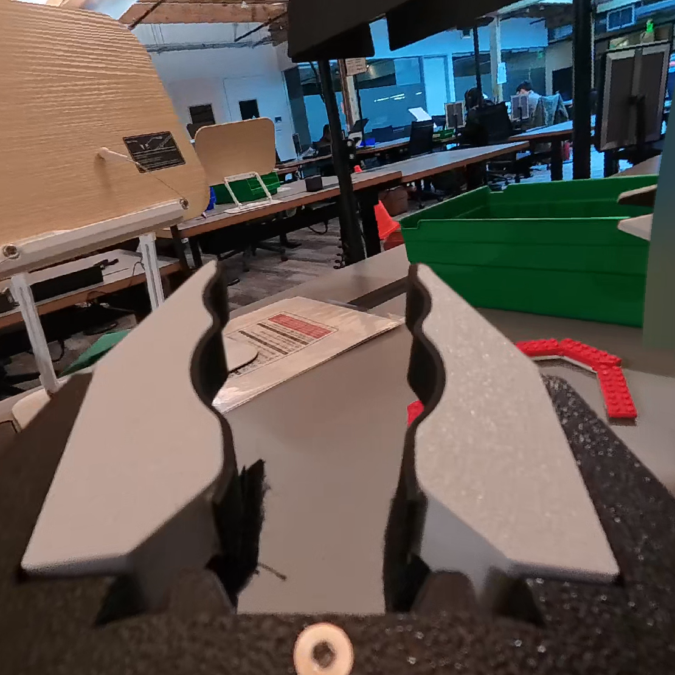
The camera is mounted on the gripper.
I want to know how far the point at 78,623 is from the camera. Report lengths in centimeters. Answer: 5.6 centimetres
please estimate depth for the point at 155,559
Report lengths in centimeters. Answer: 6.5 centimetres
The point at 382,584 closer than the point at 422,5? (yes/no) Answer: yes
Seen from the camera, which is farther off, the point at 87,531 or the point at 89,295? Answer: the point at 89,295
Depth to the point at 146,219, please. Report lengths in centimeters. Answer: 48.0 centimetres
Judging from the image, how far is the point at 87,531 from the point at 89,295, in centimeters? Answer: 168.2 centimetres
